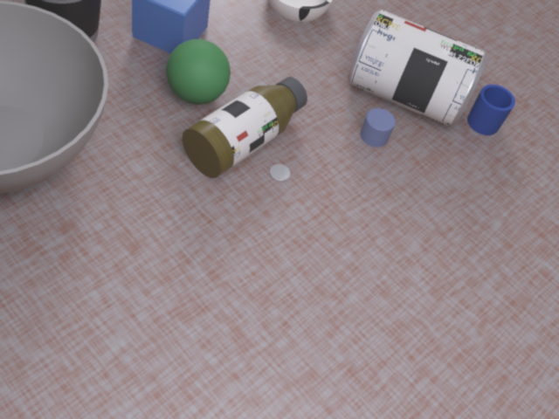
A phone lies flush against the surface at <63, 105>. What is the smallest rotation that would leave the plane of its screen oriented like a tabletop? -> roughly 40 degrees
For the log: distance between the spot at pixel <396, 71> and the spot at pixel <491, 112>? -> roughly 99 mm
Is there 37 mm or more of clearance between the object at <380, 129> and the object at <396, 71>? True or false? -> false
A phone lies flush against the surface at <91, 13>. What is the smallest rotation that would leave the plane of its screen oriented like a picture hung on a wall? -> roughly 6 degrees
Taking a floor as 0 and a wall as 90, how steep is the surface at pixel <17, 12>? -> roughly 79 degrees
